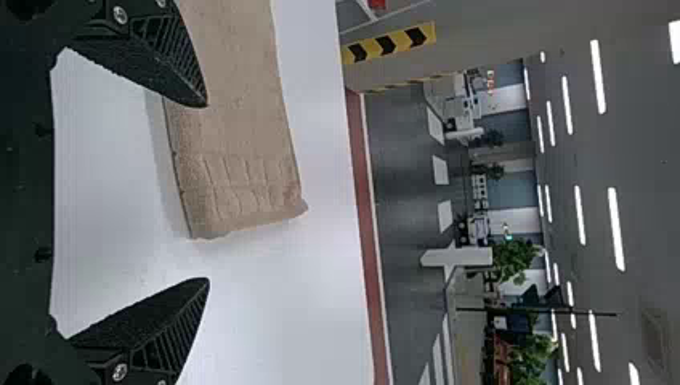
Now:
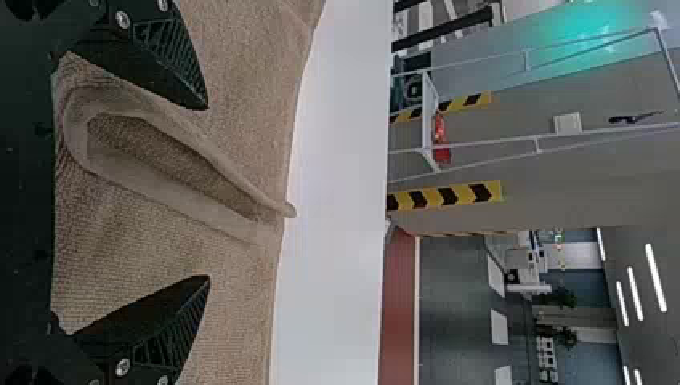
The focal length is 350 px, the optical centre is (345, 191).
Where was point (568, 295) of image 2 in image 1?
[498, 136]
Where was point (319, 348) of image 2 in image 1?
[312, 120]
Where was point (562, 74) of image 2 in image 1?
out of view
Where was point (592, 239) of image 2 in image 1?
[520, 81]
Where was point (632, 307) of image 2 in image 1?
[548, 135]
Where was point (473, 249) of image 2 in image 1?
[415, 103]
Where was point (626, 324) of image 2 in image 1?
[542, 152]
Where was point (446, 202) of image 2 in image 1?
[385, 52]
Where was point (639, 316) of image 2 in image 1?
[552, 143]
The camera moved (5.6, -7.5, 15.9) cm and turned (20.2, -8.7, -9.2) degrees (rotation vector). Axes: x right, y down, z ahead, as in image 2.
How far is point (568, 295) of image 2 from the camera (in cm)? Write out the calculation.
Match in image 1: (498, 136)
Lens distortion: small
Corrected for the turn = (498, 136) rotated by (-20.2, 8.7, 9.2) degrees = (568, 294)
Shift in y = 294 - 295 = -1 px, too small to triangulate
Depth ≈ 1142.9 cm
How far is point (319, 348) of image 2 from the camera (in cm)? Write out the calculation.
Match in image 1: (312, 120)
Lens distortion: small
Corrected for the turn = (312, 120) rotated by (-20.2, 8.7, 9.2) degrees = (367, 244)
Shift in y = 244 - 348 = -104 px
Pixels from centre = 244 - 191 = 53 px
Depth = (focal length × move down - pixels from centre × move ahead) / shift = (350 × (-7.5) - 53 × 15.9) / (-104) = (-2625 - 842.7) / (-104) = -3467.7 / (-104) = 33.3 cm
